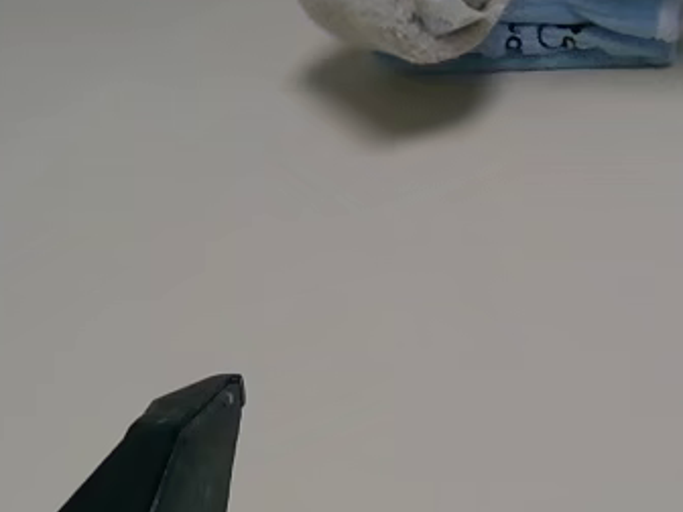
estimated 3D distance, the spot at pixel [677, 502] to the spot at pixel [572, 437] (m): 0.04
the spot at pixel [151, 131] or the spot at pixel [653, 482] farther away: spot at pixel [151, 131]
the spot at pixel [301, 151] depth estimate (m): 0.43
